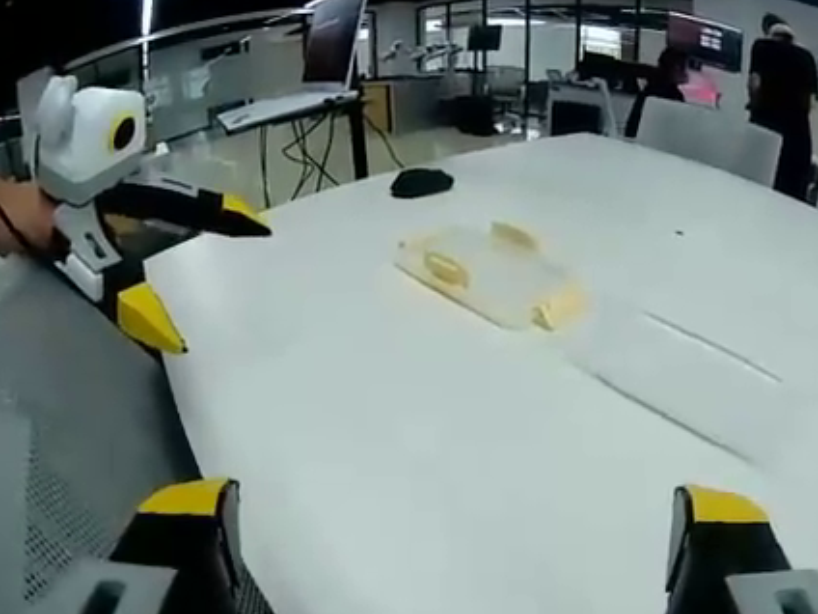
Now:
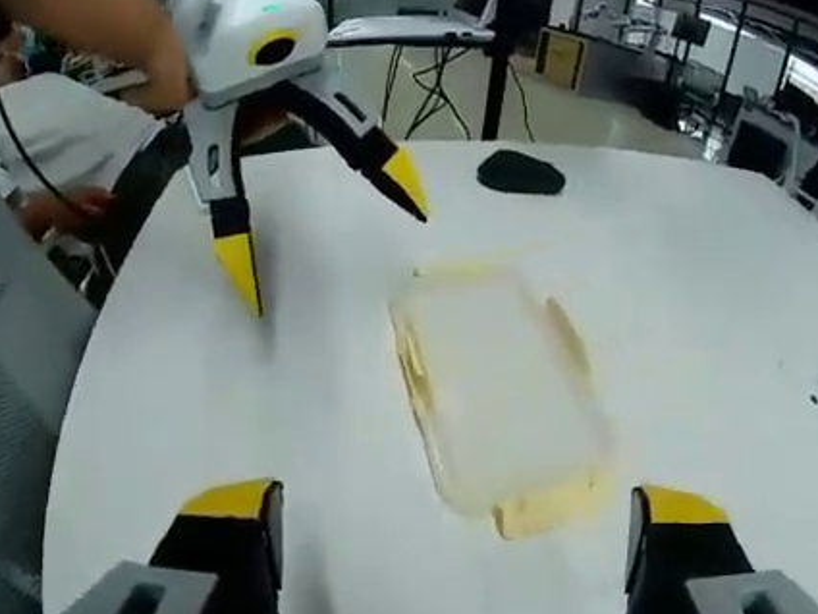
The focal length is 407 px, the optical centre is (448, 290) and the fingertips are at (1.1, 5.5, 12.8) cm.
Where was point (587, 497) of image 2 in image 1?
[579, 297]
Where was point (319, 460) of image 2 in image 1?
[396, 356]
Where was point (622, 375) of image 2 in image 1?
[556, 248]
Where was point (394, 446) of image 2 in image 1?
[446, 321]
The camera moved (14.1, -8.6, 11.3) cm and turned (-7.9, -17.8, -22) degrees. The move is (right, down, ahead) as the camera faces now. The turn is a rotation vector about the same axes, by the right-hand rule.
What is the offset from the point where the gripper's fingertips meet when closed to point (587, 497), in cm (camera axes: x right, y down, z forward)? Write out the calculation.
Match in image 1: (579, 297)
Lens distortion: too large to triangulate
Estimated depth: about 19.3 cm
Right of the camera: about 7.6 cm
Down from the camera: about 11.3 cm
From the fingertips = (right, down, depth) - fingertips = (7.6, 11.3, 19.3) - (1.1, 5.5, 12.8) = (6.5, 5.8, 6.5) cm
Would closing now pinch that exact spot? no
